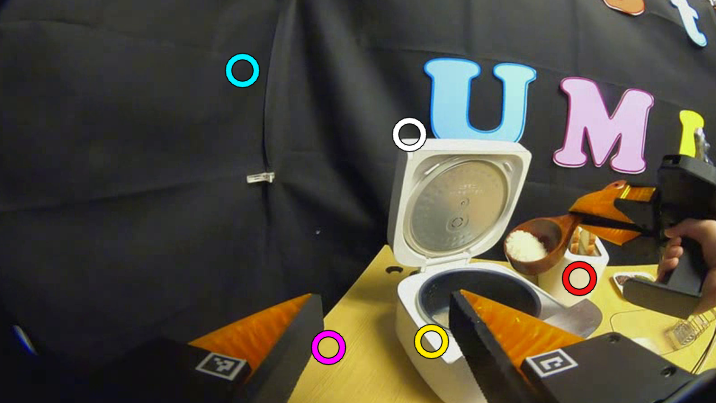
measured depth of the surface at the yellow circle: 34.3 centimeters
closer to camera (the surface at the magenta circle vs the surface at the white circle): the surface at the magenta circle
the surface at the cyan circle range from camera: 74.0 centimeters
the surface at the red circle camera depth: 47.9 centimeters
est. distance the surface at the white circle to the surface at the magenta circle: 69.1 centimeters
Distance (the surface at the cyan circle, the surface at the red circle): 109.9 centimeters
